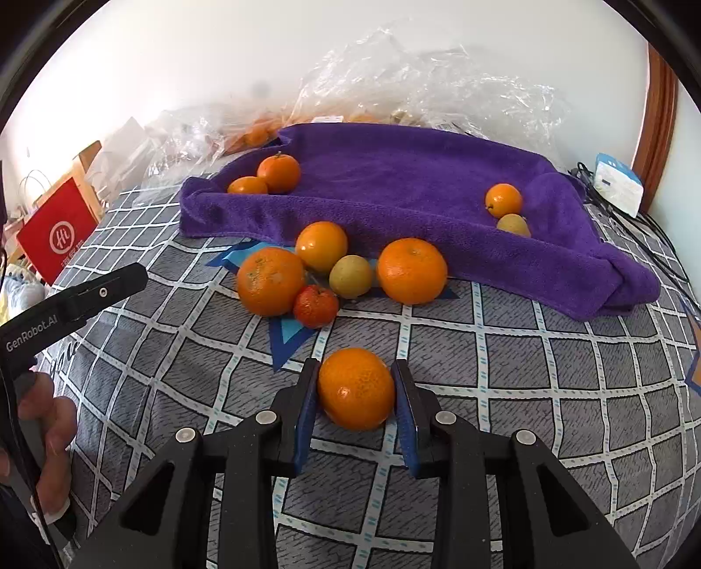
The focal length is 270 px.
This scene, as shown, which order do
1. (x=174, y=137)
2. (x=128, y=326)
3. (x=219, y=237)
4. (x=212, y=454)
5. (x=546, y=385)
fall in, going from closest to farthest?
(x=212, y=454), (x=546, y=385), (x=128, y=326), (x=219, y=237), (x=174, y=137)

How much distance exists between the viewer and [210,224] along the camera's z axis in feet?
0.657

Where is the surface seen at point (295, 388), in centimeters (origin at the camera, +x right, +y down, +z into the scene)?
(-2.2, 3.3, 9.3)

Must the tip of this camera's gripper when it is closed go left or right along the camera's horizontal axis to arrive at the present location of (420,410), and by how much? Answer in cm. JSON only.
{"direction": "right", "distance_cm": 2.0}

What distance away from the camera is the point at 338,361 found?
106 mm

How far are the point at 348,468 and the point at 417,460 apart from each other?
0.146ft

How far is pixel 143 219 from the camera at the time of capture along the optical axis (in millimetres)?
253

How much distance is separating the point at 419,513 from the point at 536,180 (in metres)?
0.307

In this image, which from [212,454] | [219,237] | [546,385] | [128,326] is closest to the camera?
[212,454]

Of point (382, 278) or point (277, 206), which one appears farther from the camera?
point (277, 206)

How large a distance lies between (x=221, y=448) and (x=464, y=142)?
0.348 m

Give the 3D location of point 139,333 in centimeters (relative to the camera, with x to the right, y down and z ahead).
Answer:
(-15.1, 2.4, 14.3)

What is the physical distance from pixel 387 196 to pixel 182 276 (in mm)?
183

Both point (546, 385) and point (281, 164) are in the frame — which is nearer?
point (546, 385)

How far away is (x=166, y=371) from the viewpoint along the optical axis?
0.399 feet

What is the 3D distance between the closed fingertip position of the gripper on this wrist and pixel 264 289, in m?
0.064

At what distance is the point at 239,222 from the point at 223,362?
0.115 m

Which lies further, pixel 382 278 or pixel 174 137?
pixel 174 137

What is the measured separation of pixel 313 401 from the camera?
0.096 metres

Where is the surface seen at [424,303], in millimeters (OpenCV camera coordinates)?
(40, 3, 155)

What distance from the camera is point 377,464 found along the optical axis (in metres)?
0.097

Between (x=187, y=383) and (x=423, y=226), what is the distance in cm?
15.9

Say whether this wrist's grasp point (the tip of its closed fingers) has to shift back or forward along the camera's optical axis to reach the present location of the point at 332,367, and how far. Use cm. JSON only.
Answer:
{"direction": "back", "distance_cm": 2.5}

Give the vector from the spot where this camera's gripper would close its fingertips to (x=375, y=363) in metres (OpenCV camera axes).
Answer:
(0.007, -0.011, -0.024)

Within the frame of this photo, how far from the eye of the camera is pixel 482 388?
0.117 m

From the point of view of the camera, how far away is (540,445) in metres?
0.058

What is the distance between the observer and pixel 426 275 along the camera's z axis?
13.7 cm
